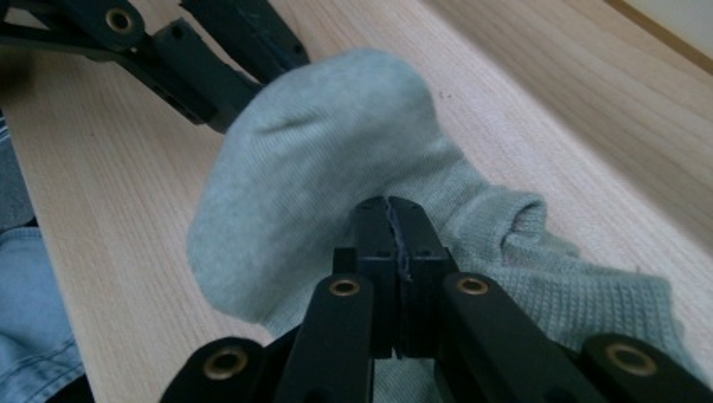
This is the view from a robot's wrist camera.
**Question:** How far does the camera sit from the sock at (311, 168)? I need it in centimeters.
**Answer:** Approximately 8.9 centimetres.

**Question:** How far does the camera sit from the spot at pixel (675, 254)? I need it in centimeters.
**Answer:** Approximately 9.9 centimetres.

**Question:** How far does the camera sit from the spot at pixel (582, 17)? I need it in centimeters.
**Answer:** Approximately 12.6 centimetres.

